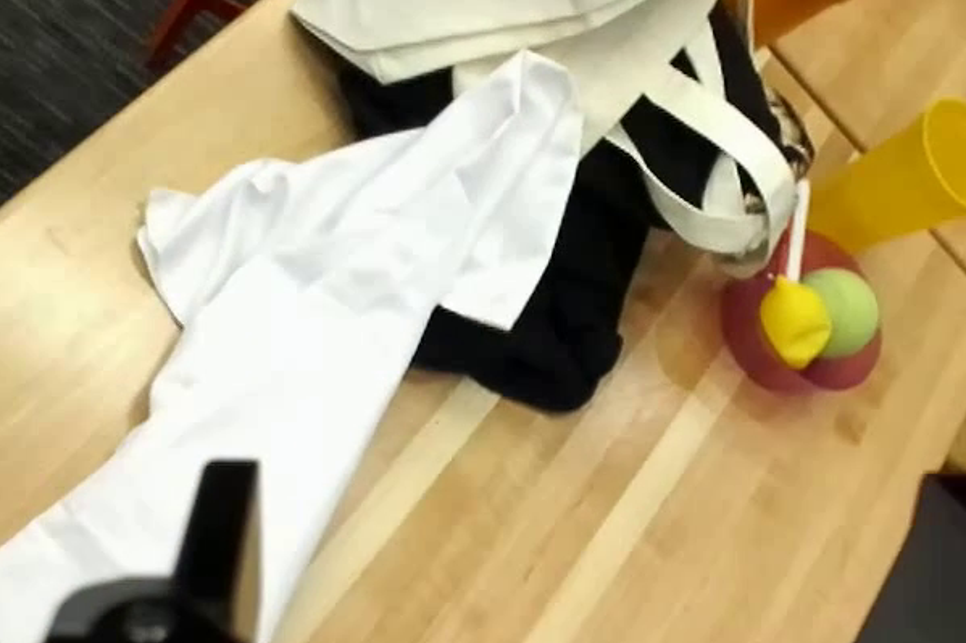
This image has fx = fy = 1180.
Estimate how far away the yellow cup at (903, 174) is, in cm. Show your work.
Real size ≈ 6.7 cm
Edge pixels: (892, 137), (919, 228)
Apparent size = √((919 − 892)² + (228 − 137)²) = 95 px
Depth = focal length × real size / apparent size = 1180 × 6.7 / 95 = 83.2 cm
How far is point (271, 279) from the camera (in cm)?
68.3
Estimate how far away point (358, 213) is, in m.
0.685
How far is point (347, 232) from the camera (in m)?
0.678
